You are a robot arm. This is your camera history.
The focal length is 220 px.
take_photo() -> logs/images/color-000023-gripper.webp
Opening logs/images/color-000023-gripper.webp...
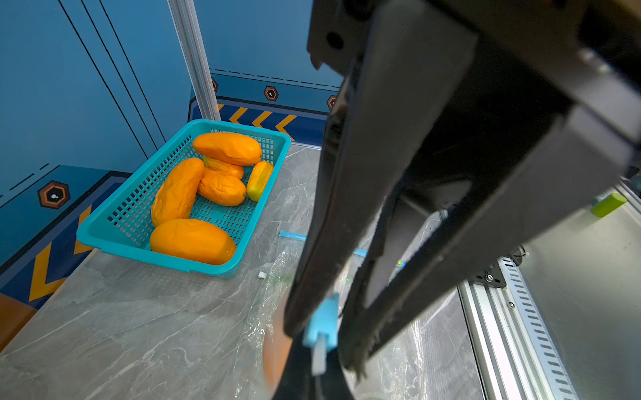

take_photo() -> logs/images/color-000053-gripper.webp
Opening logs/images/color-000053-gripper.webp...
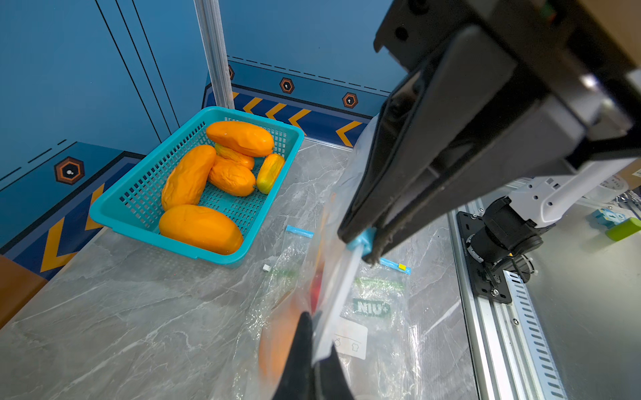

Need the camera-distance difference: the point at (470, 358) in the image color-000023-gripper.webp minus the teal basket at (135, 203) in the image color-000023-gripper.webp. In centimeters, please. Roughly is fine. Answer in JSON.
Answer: {"answer_cm": -6}
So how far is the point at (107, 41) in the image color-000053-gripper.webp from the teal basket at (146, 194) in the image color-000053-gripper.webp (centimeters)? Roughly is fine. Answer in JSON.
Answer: {"answer_cm": 26}
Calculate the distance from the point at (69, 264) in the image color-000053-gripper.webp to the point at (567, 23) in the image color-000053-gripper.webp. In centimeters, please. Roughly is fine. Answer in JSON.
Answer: {"answer_cm": 64}
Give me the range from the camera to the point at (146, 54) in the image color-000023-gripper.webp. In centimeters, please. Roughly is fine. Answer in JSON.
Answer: {"answer_cm": 51}
